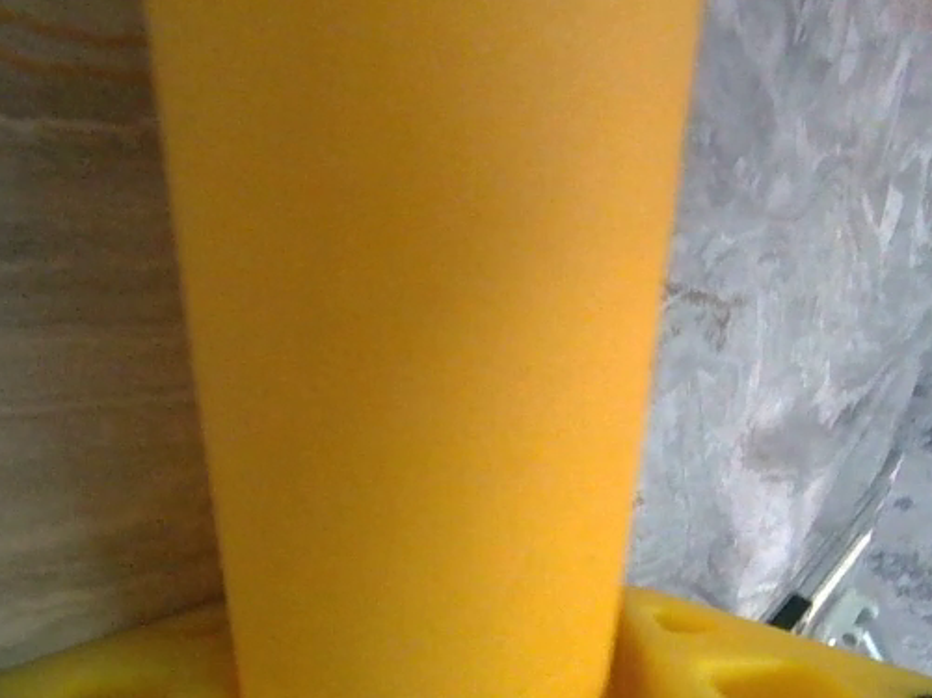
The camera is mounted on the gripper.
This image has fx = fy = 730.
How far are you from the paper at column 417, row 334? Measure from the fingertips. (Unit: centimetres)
The fingertips are 5.7 centimetres from the paper at column 417, row 334.

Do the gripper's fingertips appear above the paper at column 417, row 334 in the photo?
No.

